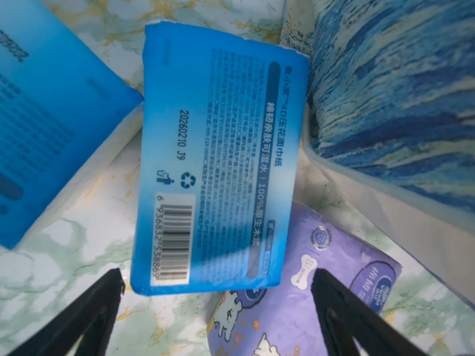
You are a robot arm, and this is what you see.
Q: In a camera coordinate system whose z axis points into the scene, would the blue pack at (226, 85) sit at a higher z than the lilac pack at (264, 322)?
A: no
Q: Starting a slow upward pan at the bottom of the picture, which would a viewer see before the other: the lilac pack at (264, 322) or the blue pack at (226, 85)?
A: the lilac pack
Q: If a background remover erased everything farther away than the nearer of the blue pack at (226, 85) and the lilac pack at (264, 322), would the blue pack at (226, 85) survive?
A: yes
